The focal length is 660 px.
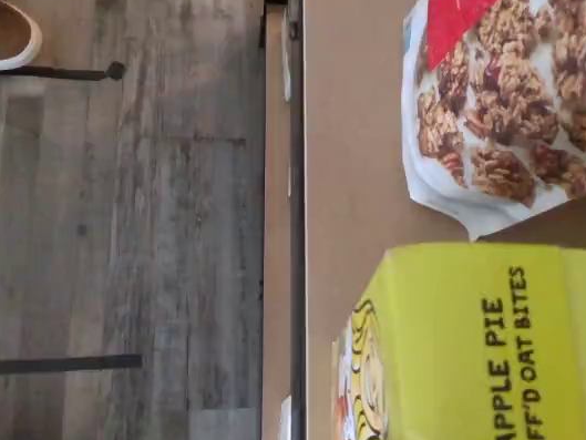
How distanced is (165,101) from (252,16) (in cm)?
22.0

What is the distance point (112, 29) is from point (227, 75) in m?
0.205

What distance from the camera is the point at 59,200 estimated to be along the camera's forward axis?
1.037 metres

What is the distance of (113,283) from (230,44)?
1.460 ft

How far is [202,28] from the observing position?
1.152 m

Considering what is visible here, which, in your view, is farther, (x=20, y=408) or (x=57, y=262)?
(x=57, y=262)

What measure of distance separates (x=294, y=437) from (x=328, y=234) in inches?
3.63

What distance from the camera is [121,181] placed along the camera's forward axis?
1053mm

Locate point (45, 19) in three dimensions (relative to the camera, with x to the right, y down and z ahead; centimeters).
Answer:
(-40.6, -32.9, 113.6)

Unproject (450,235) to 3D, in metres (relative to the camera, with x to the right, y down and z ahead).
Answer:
(0.071, 0.007, 0.297)

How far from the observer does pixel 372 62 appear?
32.2 centimetres

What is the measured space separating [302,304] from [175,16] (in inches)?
37.92

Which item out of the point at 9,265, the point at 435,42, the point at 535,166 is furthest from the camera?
the point at 9,265

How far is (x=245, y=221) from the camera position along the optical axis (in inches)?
41.22

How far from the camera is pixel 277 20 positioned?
1.067 meters

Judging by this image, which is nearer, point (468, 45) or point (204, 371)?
point (468, 45)

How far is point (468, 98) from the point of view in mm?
244

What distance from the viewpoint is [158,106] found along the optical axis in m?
1.099

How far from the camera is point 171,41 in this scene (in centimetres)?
113.9

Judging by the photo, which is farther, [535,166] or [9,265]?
[9,265]

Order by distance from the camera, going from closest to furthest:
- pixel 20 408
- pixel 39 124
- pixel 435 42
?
pixel 435 42 < pixel 20 408 < pixel 39 124

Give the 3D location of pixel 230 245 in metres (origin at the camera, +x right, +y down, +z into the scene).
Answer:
(-0.096, 0.039, 1.032)
